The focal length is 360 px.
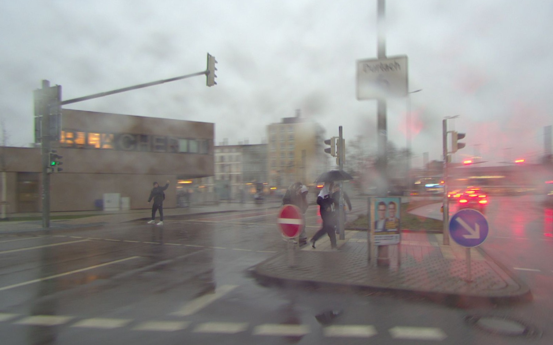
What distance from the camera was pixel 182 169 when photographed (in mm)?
31916

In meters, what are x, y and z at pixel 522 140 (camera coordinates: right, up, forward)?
(3.65, 0.45, 5.33)

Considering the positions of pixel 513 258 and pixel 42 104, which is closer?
pixel 513 258

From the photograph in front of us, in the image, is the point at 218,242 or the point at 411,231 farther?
the point at 218,242

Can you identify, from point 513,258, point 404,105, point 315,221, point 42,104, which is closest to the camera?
point 513,258

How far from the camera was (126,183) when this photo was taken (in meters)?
29.5

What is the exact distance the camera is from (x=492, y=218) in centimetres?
547

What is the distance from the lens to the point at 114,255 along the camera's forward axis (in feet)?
93.9

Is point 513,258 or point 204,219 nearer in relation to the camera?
point 513,258

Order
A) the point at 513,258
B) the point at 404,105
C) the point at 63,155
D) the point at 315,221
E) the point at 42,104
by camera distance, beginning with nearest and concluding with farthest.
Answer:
the point at 513,258
the point at 315,221
the point at 404,105
the point at 42,104
the point at 63,155

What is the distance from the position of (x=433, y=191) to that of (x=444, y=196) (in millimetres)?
178

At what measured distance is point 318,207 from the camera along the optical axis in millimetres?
6409

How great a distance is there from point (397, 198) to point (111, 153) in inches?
1083

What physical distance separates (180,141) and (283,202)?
1072 inches

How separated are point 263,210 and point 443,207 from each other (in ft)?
10.0

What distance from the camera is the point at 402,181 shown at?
624 cm

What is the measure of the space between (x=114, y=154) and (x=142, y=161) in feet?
7.30

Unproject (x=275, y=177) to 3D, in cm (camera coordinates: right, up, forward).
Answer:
(-2, -9, 670)

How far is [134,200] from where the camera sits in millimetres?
29752

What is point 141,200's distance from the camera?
98.7 feet

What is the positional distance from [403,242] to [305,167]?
2110 millimetres

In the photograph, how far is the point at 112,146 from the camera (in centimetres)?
2915

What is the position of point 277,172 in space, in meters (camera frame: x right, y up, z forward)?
(0.02, 0.00, 6.73)
